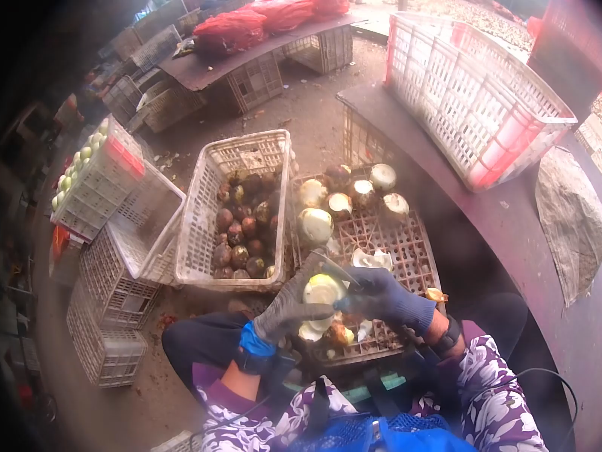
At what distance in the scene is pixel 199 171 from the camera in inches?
26.79

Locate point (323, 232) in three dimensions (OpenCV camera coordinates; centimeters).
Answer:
(4.6, 1.4, 47.8)

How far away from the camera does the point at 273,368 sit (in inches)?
11.54

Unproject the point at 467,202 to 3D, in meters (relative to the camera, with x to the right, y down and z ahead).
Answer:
(0.361, -0.061, 0.411)

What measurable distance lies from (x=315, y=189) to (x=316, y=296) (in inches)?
10.64

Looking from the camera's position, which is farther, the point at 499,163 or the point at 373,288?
the point at 499,163

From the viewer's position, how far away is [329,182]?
52.0 centimetres

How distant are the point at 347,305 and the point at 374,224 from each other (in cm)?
27.3

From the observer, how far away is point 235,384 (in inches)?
10.53

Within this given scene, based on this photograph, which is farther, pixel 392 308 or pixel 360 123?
pixel 360 123

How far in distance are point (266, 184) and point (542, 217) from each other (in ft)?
2.642

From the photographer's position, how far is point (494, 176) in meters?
0.355

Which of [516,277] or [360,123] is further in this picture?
[360,123]

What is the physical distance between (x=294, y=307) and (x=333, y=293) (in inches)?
2.28

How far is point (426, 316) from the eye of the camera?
0.879 feet

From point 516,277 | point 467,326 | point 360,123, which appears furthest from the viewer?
point 360,123

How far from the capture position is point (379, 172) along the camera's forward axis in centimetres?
51.4

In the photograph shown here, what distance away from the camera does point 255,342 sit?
0.922 feet

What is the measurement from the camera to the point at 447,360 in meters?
0.234

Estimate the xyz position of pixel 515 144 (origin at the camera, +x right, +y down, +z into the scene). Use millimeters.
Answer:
(369, -162, 257)

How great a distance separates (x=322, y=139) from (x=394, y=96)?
39.3 centimetres

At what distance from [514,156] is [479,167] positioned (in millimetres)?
89

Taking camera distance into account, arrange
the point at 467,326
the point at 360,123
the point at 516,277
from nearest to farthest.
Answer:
the point at 467,326
the point at 516,277
the point at 360,123
